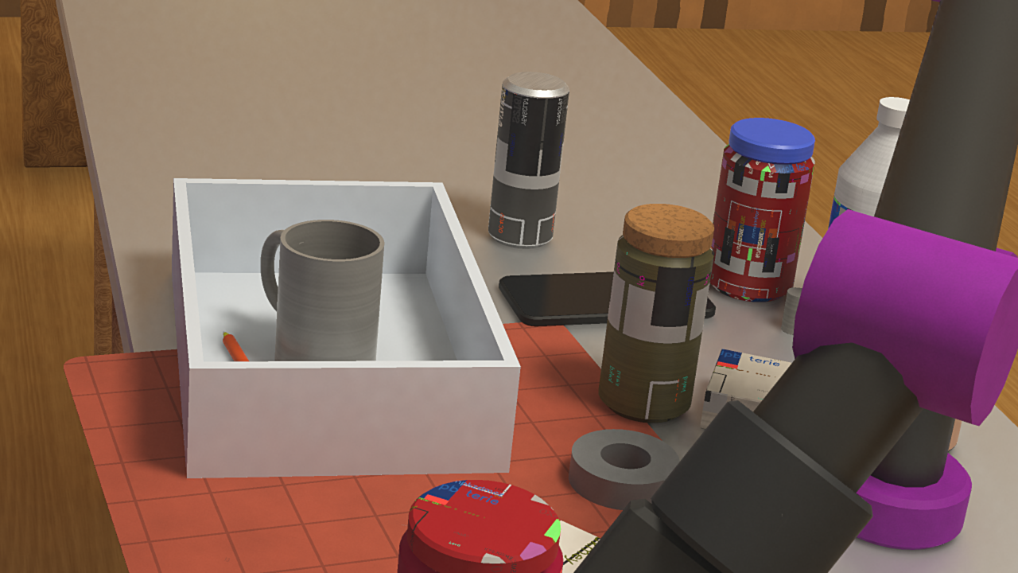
**Work out how far the jar near <761, 208> is from the camera's viewpoint. Use m.**
about 1.40 metres

**How far away does the mug near <324, 290> sit from the point where this was shot? Use m.**
about 1.21 metres

**How far away does point <899, 87> sit from the point where this was shot? Use m.**
about 4.12 metres

**Tell me the distance from the viewpoint to the can near <528, 159>. Use m.**
about 1.46 metres

**Depth estimate for point <229, 233>, please. Use m.**
about 1.38 metres

**What's the z-distance of point <723, 259> from the camera? Use m.**
about 1.43 metres

**How far off is point <177, 251> from whoever took this picture? Use m.**
about 1.28 metres

